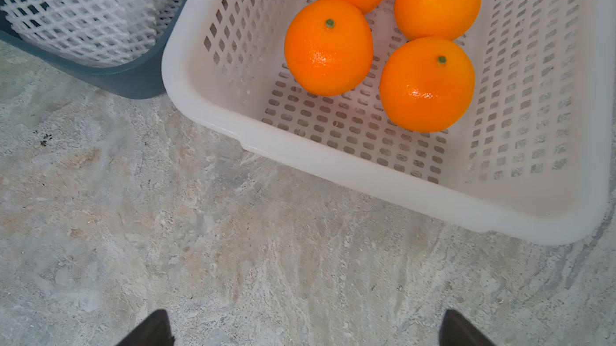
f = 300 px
- Does hugging the left side of the frame give less or more clearance from the white basket at (512, 174) than hugging the right side?
- More.
- Which side of the image, right or left, is nearer to the white basket at (512, 174)?
- Right.
